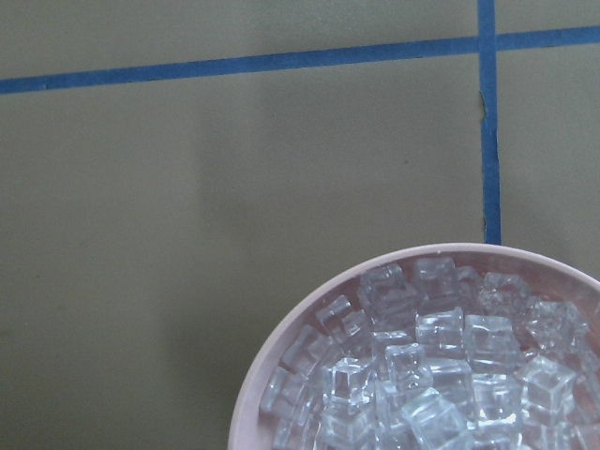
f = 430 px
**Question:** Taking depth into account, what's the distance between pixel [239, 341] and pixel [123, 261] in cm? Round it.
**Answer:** Roughly 10 cm.

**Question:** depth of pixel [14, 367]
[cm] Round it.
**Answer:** Approximately 31 cm.

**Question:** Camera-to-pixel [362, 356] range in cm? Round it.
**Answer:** I'd estimate 23 cm.

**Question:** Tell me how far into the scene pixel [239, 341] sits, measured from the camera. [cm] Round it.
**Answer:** Pixel [239, 341] sits about 29 cm away.

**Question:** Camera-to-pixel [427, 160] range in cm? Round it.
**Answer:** 27 cm or so.

